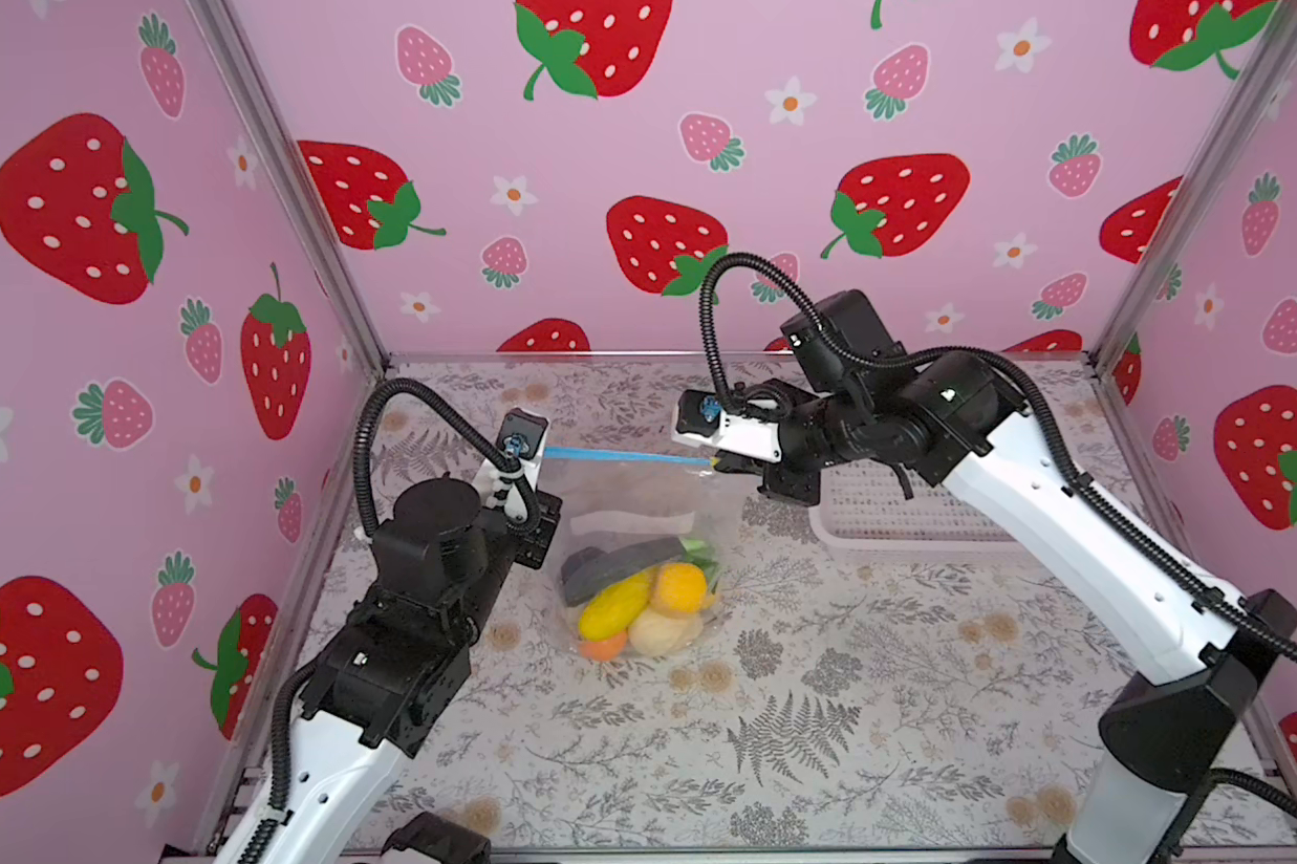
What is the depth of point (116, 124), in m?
0.725
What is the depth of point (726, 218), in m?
1.088
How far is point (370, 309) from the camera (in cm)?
119.7
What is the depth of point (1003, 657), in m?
0.923
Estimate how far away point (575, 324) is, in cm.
122.9
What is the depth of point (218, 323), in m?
0.874
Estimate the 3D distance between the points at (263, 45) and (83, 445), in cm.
50.6
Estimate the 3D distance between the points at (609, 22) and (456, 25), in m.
0.179
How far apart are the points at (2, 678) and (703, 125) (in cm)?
89.6
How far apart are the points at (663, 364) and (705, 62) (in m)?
0.467
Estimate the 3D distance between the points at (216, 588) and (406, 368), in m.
0.488
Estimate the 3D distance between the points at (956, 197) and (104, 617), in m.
1.096
